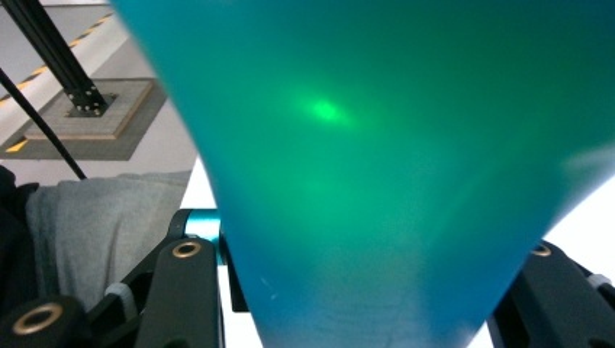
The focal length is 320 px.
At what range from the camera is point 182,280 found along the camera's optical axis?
2.49 inches

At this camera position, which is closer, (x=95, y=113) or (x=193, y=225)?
(x=193, y=225)

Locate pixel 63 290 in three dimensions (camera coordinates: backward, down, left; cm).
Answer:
(-28.2, 10.6, 22.0)

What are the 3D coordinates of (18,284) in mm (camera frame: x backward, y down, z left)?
(-250, 89, 231)

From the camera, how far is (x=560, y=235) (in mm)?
202

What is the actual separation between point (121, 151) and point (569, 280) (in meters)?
1.44

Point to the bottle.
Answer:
(377, 161)

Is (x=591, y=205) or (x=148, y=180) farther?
(x=148, y=180)

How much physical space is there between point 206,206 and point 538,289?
0.690 ft

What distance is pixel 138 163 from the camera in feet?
3.95

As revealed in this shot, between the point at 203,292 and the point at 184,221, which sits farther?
the point at 184,221

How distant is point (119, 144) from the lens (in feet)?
4.24

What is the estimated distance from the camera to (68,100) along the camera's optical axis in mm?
1550

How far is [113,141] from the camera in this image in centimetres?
130.9

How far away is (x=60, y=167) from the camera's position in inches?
49.16

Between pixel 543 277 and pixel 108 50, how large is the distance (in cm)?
246.0

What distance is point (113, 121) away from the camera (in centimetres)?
140.4

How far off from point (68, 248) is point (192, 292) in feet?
1.04
